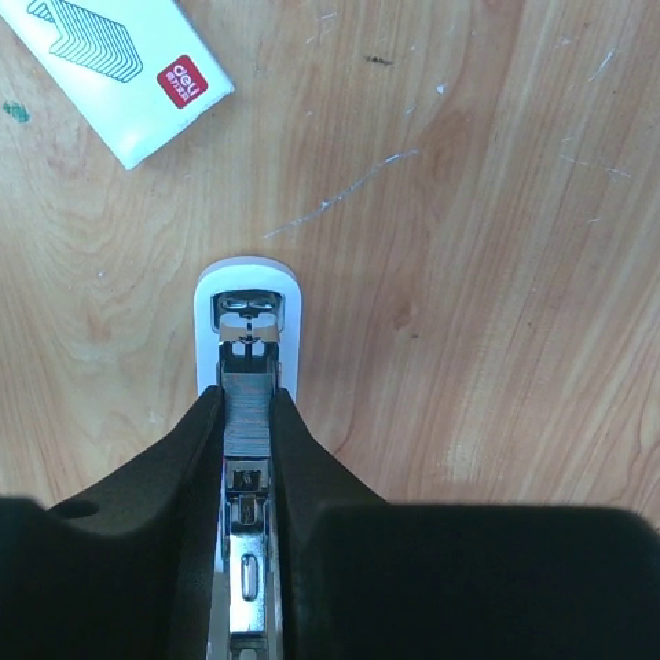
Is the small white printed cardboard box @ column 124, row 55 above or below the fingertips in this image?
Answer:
Above
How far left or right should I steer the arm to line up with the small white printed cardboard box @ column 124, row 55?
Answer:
0.025m left
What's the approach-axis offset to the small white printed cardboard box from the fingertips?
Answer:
Around 0.040m
